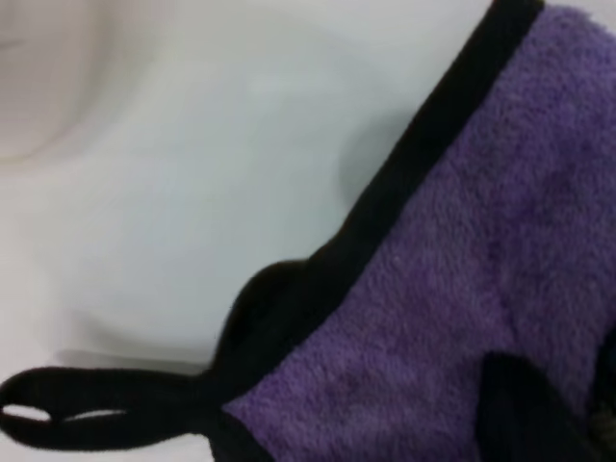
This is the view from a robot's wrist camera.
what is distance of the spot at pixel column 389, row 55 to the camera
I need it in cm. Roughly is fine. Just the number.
14
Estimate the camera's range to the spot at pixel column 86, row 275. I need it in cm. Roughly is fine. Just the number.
15
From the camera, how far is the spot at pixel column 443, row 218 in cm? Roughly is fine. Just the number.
12
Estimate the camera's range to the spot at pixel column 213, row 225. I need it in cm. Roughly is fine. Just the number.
15
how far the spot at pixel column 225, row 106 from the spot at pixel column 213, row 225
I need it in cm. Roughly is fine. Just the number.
3
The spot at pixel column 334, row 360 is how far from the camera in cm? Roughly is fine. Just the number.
13
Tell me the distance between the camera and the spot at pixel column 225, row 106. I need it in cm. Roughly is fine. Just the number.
15
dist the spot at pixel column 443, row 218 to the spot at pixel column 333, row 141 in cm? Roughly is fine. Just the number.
4
